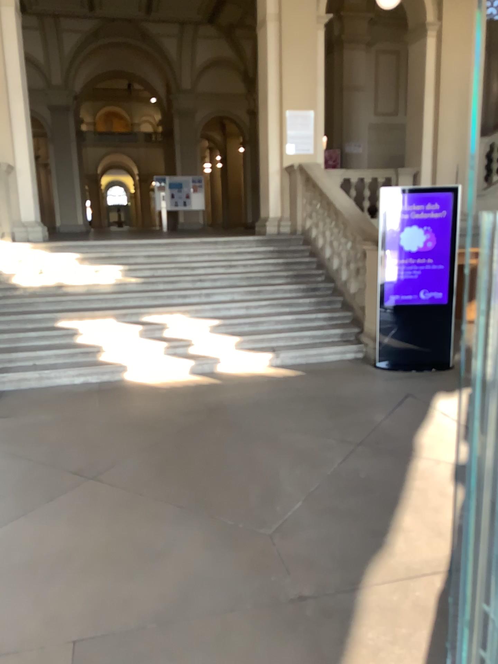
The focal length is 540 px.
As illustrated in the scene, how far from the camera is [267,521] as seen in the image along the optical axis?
9.13ft

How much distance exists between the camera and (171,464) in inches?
136

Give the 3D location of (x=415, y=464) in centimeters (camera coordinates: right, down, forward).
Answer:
(104, 87, 339)

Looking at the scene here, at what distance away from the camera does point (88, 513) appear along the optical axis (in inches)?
114

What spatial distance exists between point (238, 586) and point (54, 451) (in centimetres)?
191

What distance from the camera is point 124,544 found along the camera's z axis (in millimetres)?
2615

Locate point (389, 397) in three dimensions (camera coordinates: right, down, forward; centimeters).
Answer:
(120, 62, 463)

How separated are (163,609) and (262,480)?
1156mm

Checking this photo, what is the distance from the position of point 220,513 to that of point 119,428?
1495mm

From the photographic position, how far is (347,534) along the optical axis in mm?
2662

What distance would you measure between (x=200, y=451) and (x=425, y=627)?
190cm

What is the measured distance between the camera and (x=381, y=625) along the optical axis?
2062 millimetres

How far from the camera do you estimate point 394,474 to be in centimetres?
327

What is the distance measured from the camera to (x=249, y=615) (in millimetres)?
2127

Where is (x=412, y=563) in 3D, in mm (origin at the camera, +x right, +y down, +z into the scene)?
(741, 1072, 2443)

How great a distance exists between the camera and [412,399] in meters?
4.55
